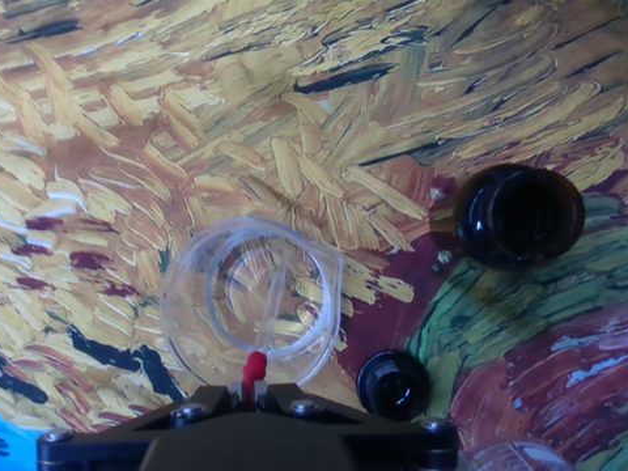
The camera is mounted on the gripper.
### I'm about to grab the dark bottle at (520, 211). How wide is it, in centimeters? Roughly is fine. Spell it out.
six centimetres

### How far does the camera sit from the dark bottle at (520, 211), in centimeters? Roughly is fine. Spell it out.
twenty-seven centimetres

